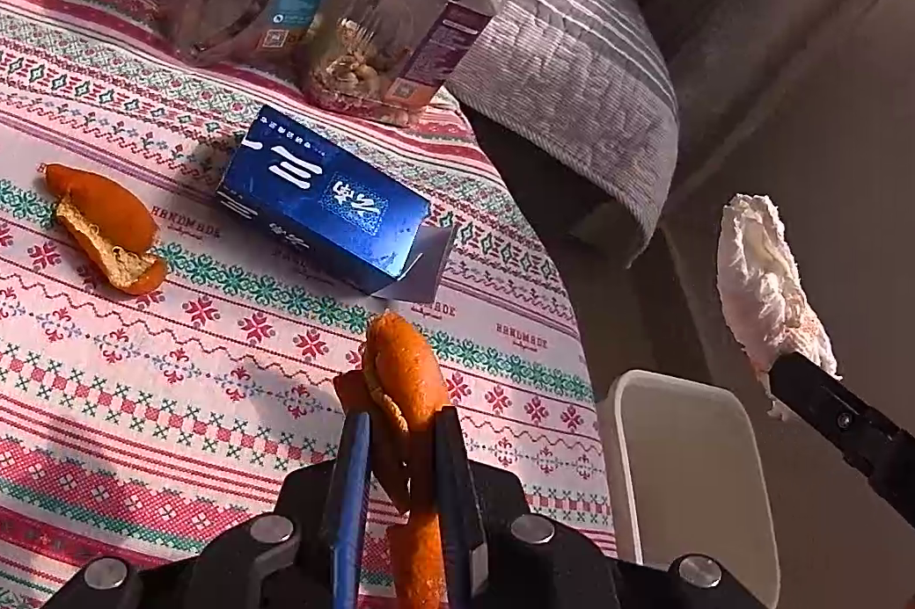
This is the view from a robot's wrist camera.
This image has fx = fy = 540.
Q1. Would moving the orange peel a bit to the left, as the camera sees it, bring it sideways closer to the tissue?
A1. no

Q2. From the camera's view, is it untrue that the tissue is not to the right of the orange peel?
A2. yes

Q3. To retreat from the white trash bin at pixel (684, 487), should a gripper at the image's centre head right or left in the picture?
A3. left

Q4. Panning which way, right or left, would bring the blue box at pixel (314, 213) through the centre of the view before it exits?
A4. left

